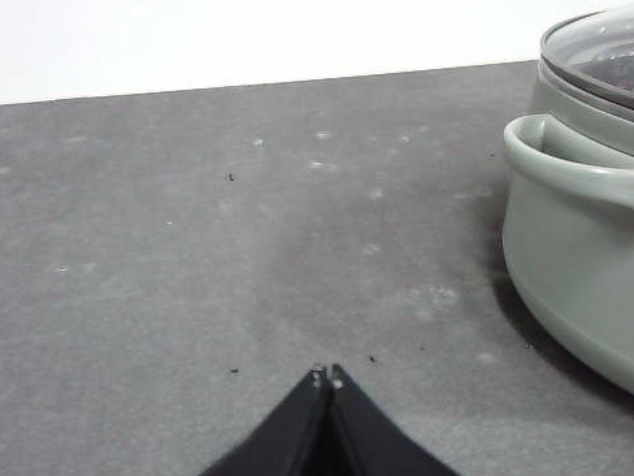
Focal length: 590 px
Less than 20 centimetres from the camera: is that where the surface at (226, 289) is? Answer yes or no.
no
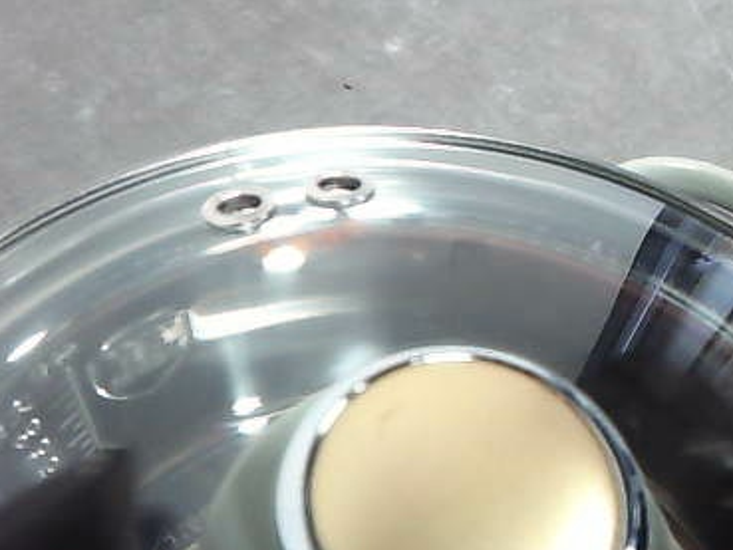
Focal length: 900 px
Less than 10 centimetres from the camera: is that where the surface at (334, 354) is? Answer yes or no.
no
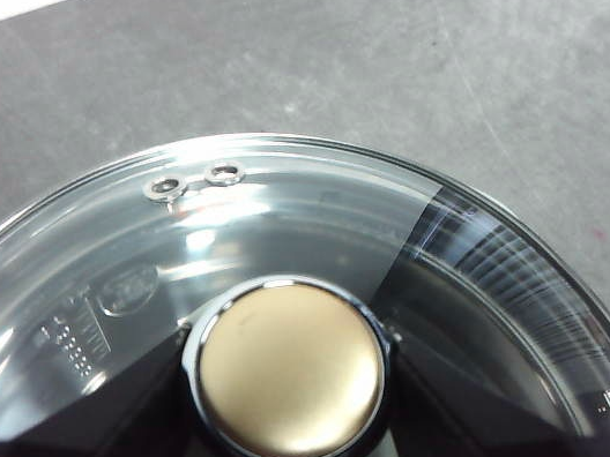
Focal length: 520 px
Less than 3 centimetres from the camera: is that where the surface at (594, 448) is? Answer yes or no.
no
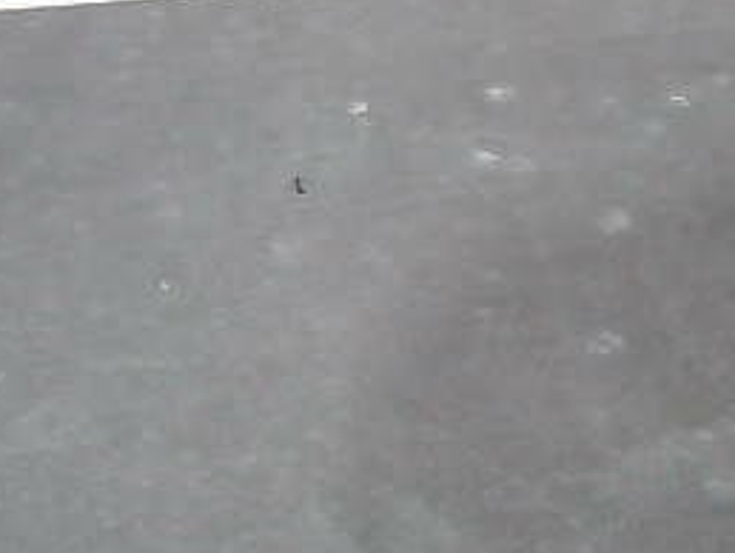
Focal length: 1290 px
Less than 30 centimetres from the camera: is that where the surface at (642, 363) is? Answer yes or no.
no
